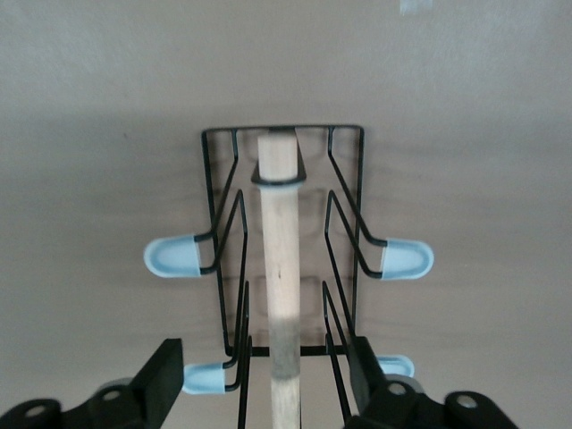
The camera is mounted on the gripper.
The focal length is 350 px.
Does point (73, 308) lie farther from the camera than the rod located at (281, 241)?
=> Yes.
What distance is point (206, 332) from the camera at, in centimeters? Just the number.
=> 35.6
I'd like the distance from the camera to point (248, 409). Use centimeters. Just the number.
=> 39.5
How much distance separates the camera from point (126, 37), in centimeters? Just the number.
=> 25.9
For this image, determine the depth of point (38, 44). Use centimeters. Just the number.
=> 26.1
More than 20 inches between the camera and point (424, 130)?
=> No.
